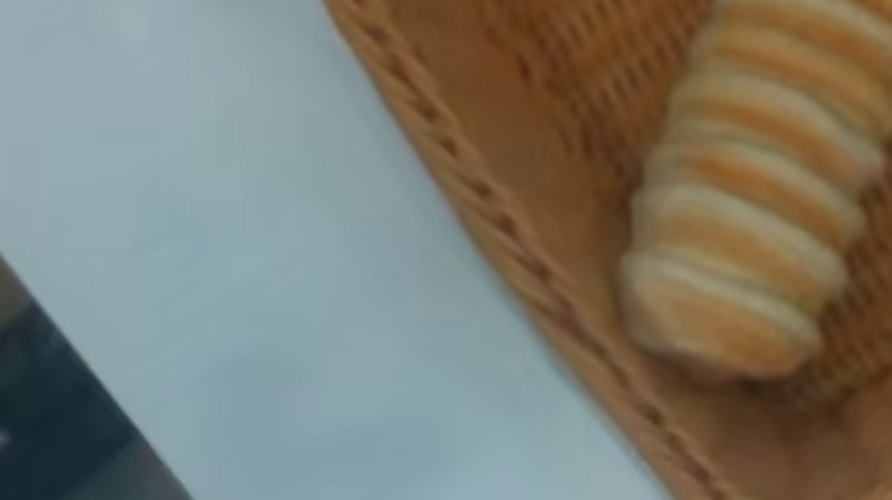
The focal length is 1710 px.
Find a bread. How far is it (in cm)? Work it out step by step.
Location: (803, 60)
Opposite edges: (670, 99), (882, 170)
Size in pixels = √((882 − 670)² + (170 − 99)²) = 224 px
Actual size ≈ 6.2 cm
Depth = focal length × actual size ÷ size in pixels = 1710 × 6.2 ÷ 224 = 47.3 cm
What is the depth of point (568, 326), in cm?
43.8
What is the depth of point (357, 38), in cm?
44.6
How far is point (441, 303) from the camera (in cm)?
53.1
